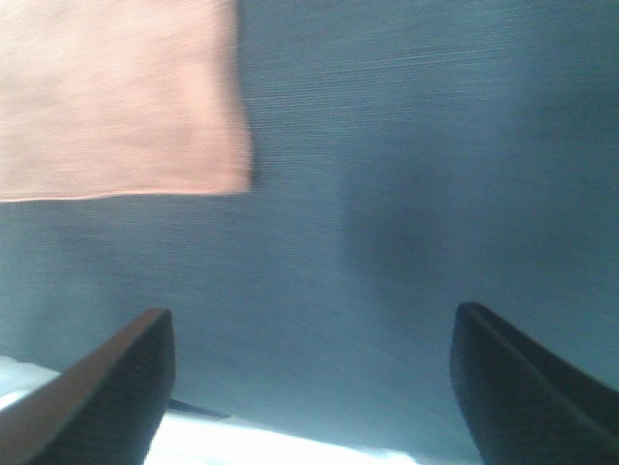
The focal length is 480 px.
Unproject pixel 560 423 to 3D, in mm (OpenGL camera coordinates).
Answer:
(38, -32, -74)

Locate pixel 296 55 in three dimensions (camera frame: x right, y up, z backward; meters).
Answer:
(-0.005, 0.064, -0.194)

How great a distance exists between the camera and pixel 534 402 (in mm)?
83

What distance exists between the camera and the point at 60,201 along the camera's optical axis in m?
0.23

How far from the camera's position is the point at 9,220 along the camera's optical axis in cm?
24.3

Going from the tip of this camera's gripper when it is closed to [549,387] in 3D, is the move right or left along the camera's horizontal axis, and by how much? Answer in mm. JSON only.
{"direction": "right", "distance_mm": 39}

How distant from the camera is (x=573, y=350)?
0.18 meters

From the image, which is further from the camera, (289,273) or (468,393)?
(289,273)

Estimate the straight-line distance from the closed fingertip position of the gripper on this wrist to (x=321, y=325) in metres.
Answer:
0.09

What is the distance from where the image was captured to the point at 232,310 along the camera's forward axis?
219 millimetres

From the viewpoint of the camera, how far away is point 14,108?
0.23 m

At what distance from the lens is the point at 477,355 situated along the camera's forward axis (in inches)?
4.12

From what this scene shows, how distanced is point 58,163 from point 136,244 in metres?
0.05

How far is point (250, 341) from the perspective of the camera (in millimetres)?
218

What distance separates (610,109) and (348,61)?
9.4cm

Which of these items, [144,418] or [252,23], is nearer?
[144,418]

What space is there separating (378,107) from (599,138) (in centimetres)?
7.8

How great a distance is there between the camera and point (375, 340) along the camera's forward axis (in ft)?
0.66

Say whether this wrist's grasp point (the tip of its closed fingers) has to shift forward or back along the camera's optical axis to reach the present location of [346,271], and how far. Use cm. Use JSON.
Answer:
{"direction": "forward", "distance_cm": 8.1}

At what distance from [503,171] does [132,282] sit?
0.558 ft

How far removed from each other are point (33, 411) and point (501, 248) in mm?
159

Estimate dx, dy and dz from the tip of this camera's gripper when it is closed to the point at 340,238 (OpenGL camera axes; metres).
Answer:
(0.013, 0.022, -0.080)

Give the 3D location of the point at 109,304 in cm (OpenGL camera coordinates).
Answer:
(-9.7, -4.3, -23.5)

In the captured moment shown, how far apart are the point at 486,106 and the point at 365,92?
0.04 m
